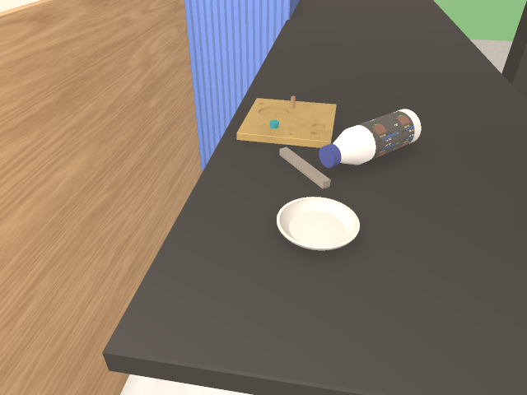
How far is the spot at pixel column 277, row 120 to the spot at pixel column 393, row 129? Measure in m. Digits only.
0.181
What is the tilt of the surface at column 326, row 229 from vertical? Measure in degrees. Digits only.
90
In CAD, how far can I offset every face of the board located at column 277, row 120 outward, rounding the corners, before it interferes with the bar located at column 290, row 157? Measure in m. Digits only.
0.027
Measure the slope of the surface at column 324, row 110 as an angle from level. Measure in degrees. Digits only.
0
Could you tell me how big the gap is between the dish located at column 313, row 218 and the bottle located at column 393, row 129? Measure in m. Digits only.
0.068
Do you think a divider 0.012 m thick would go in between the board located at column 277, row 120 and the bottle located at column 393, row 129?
Yes
